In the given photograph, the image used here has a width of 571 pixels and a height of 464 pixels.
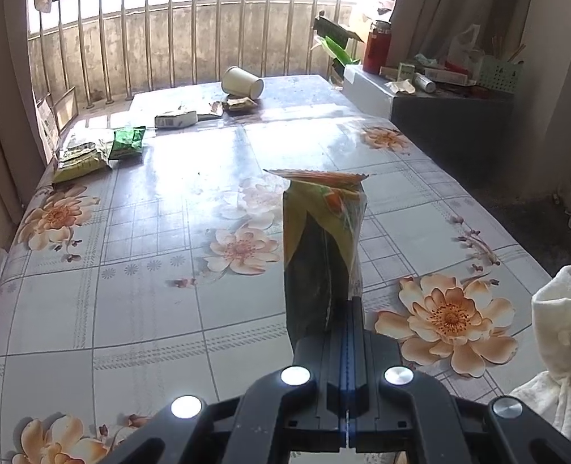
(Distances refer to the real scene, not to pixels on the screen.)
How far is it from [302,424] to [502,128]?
1361mm

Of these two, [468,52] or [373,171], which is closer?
[373,171]

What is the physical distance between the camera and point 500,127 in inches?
42.48

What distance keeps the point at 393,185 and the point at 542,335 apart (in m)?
0.300

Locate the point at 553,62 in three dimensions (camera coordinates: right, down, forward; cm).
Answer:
(95.1, -63.5, 88.4)

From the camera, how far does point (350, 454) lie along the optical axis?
190mm

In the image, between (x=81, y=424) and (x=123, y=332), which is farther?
(x=123, y=332)

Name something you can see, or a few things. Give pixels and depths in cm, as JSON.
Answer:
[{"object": "tipped-over paper cup", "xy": [243, 82], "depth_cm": 74.3}, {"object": "yellow snack packet", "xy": [323, 248], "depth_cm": 10.9}, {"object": "desk", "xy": [164, 271], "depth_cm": 31.1}, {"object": "cloth", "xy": [570, 315], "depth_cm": 13.6}]

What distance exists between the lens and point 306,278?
11.3cm

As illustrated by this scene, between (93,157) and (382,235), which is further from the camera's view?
(93,157)

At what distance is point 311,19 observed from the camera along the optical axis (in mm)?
1883

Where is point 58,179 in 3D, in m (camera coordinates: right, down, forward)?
(-0.325, -0.069, 0.411)

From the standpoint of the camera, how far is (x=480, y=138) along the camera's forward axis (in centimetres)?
108.6

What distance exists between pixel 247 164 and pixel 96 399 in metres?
0.337

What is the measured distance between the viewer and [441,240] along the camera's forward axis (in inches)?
13.55

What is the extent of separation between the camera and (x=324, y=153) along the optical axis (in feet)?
1.574

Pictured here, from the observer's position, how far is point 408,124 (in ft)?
3.189

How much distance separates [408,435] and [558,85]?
1379mm
